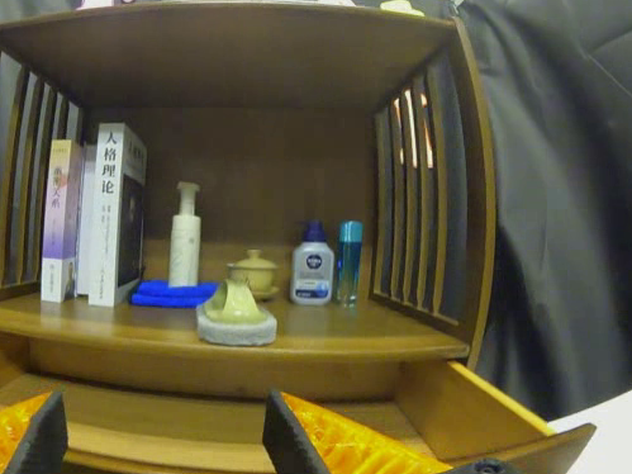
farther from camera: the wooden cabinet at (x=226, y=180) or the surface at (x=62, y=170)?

wooden cabinet at (x=226, y=180)

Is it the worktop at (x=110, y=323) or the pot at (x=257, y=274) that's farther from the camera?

pot

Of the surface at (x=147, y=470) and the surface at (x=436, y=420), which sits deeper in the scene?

surface at (x=436, y=420)

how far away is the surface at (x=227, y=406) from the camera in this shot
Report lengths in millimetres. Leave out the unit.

416

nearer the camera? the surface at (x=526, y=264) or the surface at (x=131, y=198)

surface at (x=131, y=198)

